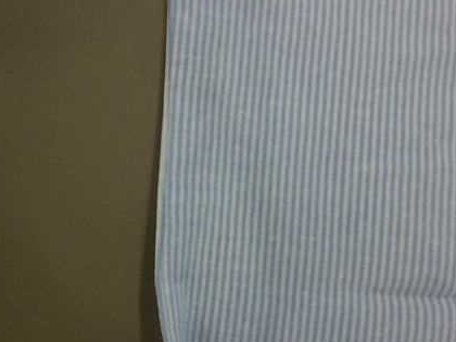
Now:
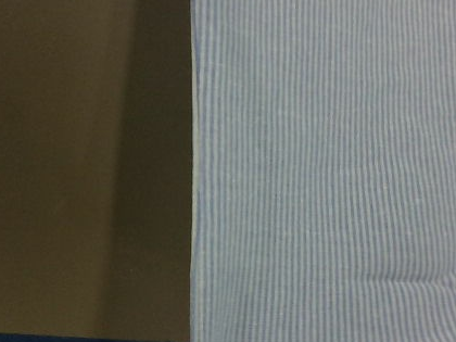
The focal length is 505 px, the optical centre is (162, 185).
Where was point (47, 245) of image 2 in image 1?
out of view
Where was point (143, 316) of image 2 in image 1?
out of view
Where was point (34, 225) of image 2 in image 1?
out of view
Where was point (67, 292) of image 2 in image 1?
out of view
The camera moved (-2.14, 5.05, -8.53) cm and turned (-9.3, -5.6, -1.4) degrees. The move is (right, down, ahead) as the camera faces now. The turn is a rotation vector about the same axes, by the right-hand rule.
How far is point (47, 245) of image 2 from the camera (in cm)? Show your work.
Same point in image 1: out of view, so can't triangulate
Depth ~ 26.4 cm
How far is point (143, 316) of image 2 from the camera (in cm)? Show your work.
Same point in image 1: out of view, so can't triangulate
Depth ~ 26.3 cm
